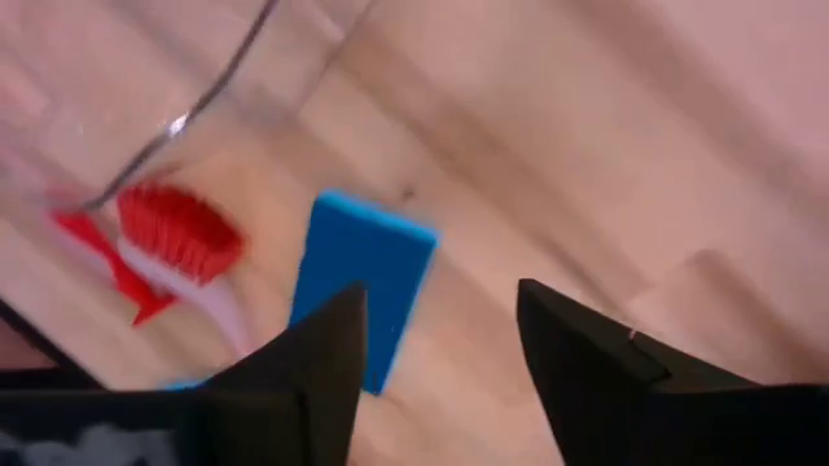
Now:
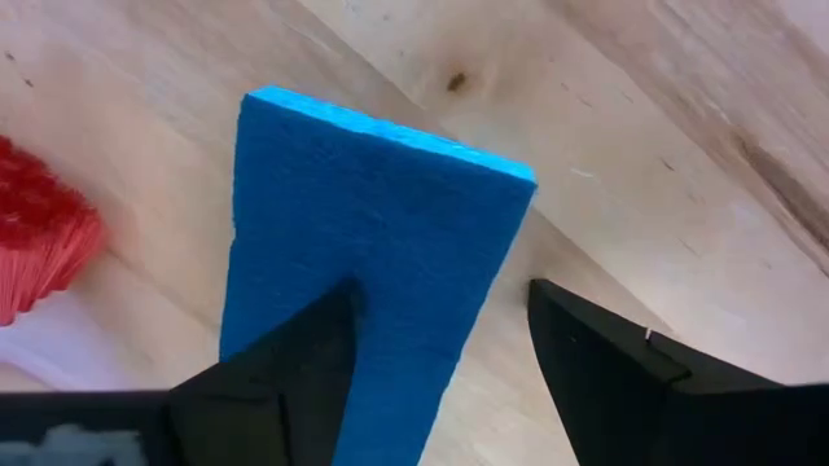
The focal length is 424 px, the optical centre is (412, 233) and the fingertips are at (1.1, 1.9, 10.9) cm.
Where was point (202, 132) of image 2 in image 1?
[291, 203]
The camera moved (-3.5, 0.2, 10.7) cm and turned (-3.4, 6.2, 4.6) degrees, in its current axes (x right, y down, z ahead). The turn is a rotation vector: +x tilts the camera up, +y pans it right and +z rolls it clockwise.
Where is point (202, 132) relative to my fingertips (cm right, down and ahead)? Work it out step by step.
In image 1: (291, 203)
Lens distortion: small
Without the rotation = (291, 203) rotated by (3.4, -6.2, -4.6) degrees = (236, 188)
Shift in y = 188 − 132 = 56 px
Pixels from centre = 188 − 233 = -45 px
Depth = (focal length × move down − pixels from centre × move ahead) ÷ shift = (424 × 0.2 − (-45) × 10.7) ÷ 56 = (84.8 − (-481.5)) ÷ 56 = 566.3 ÷ 56 = 10.1 cm
Right of the camera = (x − centre x) × depth ÷ focal length = (202 − 412) × 10.1 ÷ 424 = -5.0 cm
Down from the camera = (y − centre y) × depth ÷ focal length = (132 − 233) × 10.1 ÷ 424 = -2.4 cm
From the fingertips = (right, down, depth) − fingertips = (-5.0, -2.4, 10.1) − (1.1, 1.9, 10.9) = (-6.1, -4.3, -0.8) cm
Would closing now pinch that exact spot? no
